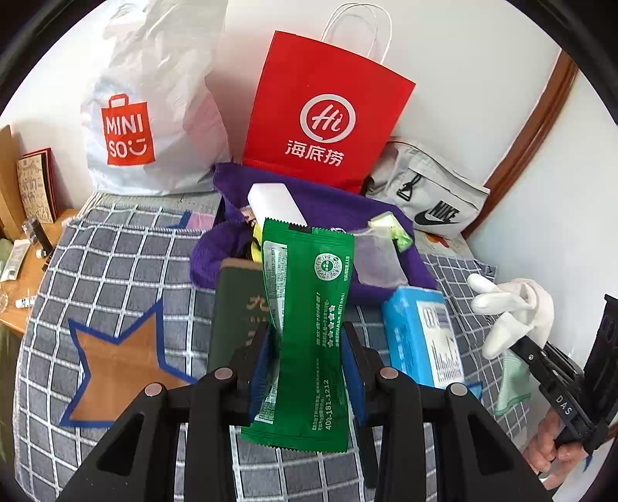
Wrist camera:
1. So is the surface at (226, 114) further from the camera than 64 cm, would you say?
No
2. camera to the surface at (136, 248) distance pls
The surface at (136, 248) sits about 25.3 cm away.
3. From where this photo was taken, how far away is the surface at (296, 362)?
Its depth is about 10.6 cm.
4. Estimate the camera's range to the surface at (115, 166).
Close to 22.9 cm.
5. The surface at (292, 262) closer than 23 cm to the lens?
Yes
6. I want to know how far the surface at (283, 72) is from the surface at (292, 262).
Roughly 29.0 cm in a straight line.
